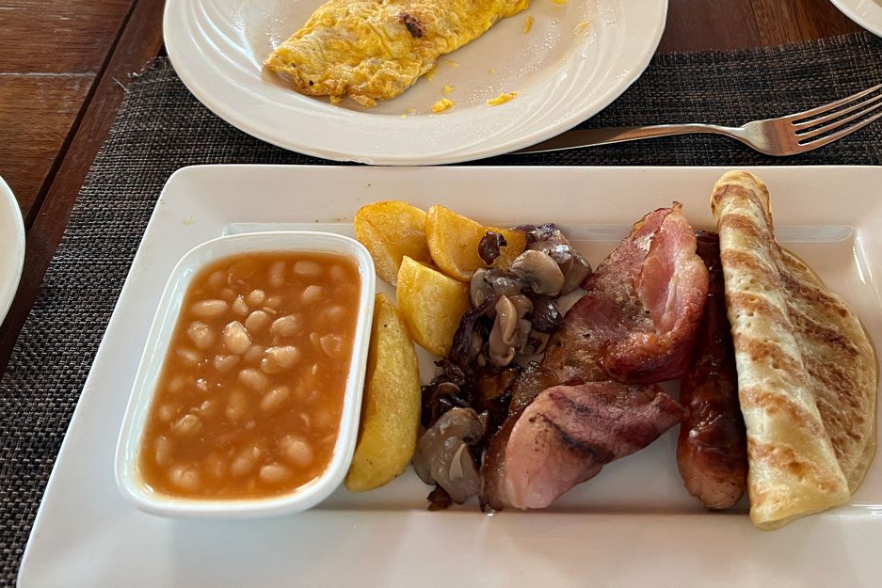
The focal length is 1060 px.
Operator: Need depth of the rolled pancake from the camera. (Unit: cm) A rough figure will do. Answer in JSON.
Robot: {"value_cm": 39}
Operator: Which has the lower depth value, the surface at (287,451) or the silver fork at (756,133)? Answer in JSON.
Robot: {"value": "surface at (287,451)"}
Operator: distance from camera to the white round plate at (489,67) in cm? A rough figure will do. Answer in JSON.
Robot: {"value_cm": 57}
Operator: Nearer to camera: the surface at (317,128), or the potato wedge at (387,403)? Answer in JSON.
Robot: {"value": "potato wedge at (387,403)"}
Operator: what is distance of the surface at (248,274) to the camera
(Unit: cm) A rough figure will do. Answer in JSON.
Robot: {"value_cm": 43}
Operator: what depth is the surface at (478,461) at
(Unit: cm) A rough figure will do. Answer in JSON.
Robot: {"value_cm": 39}
